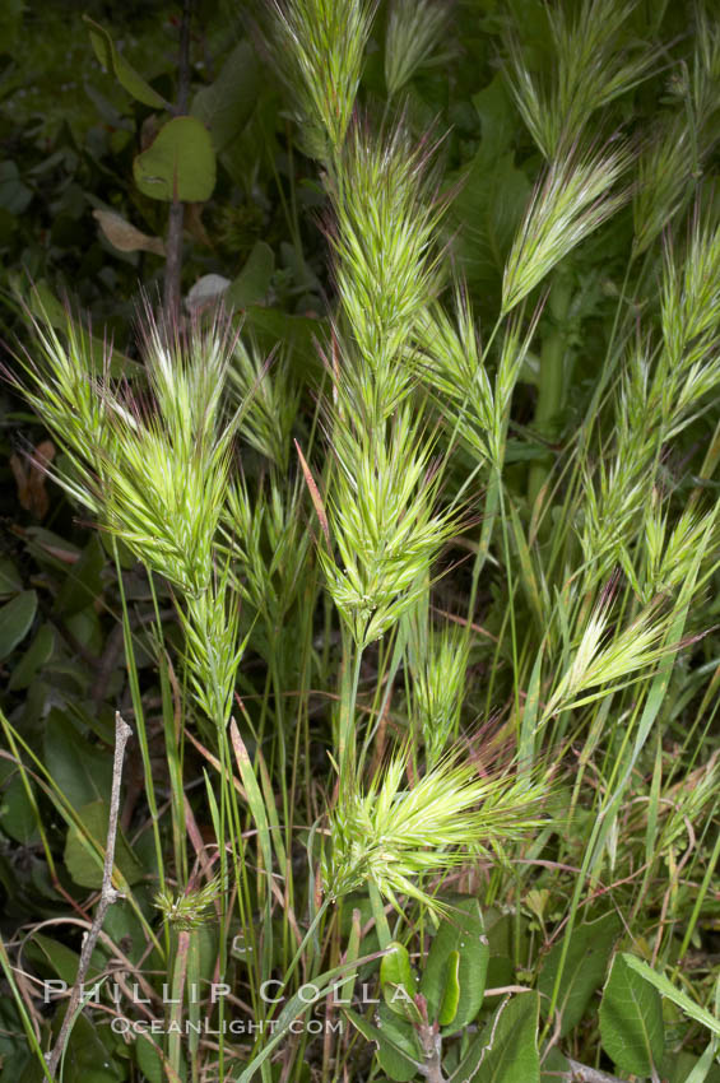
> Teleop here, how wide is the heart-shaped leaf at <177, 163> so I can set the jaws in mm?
About 31 mm, judging by the image.
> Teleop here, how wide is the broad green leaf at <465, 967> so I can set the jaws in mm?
About 19 mm, judging by the image.
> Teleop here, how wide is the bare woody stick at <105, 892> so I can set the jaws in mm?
About 4 mm, judging by the image.
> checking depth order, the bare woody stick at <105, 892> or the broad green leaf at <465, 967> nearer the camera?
Should be the bare woody stick.
